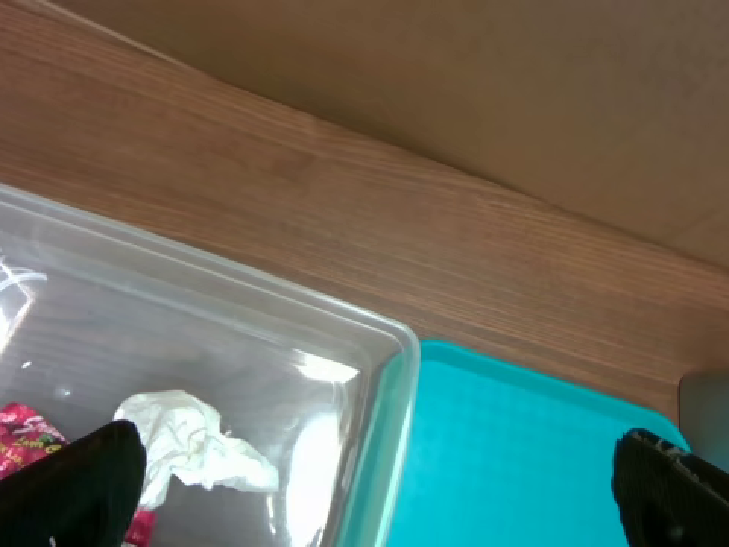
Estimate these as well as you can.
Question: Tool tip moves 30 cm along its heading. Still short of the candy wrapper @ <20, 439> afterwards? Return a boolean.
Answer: False

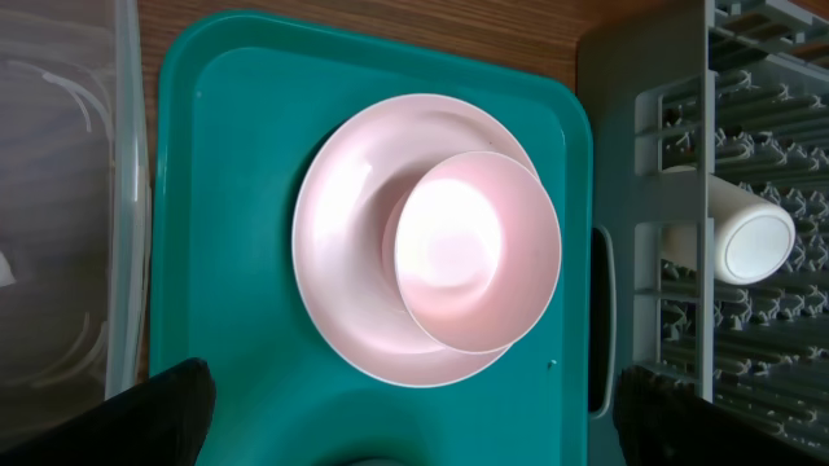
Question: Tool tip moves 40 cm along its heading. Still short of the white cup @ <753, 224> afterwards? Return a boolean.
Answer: False

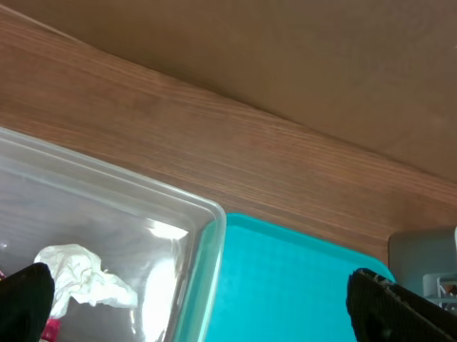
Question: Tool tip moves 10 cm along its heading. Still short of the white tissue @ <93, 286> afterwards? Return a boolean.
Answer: True

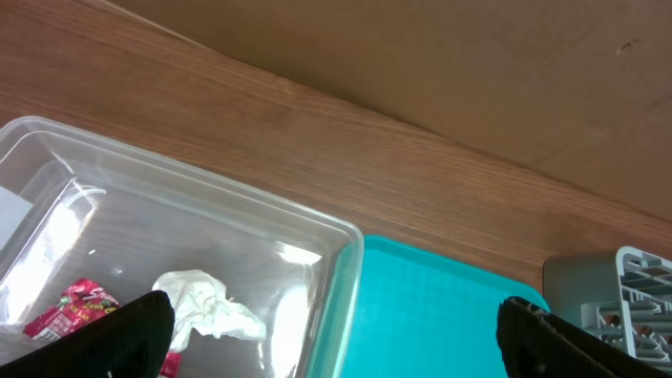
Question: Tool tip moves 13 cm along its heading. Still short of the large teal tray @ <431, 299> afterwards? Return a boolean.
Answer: True

